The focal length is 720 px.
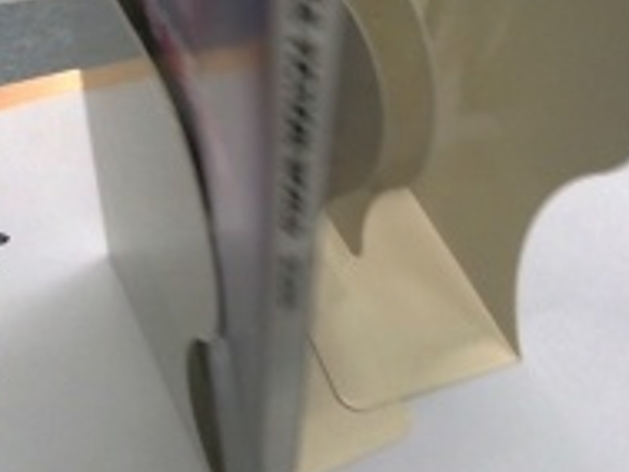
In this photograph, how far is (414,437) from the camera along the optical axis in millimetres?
297

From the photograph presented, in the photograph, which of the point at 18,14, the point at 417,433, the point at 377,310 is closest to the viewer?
the point at 417,433

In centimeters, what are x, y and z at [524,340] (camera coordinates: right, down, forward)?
(9.5, 4.8, 33.3)

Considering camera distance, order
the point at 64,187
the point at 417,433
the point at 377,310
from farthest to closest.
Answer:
the point at 64,187
the point at 377,310
the point at 417,433

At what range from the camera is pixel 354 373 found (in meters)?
0.311

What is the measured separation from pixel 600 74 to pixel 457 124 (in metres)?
0.089

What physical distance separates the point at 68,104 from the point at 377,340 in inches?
9.14

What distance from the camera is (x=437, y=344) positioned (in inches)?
12.79

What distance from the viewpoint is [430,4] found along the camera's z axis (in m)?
0.313

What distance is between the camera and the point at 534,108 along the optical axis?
0.274 meters

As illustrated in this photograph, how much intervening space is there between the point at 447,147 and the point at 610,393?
0.130 m

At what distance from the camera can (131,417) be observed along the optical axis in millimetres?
292

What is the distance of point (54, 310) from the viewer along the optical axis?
32.2 cm

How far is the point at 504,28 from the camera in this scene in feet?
0.906

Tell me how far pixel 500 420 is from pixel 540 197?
95 mm

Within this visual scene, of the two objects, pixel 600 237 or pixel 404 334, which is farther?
pixel 600 237

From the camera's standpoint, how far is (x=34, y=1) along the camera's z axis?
161.6 centimetres

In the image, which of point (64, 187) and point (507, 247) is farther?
point (64, 187)

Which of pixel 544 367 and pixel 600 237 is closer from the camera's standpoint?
pixel 544 367

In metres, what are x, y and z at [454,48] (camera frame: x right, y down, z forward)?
(0.059, -0.080, 0.309)

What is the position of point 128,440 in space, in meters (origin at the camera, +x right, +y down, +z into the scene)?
(-0.074, 0.081, 0.285)

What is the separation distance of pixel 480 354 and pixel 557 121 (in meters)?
0.112

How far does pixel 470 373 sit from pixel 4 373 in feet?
0.651
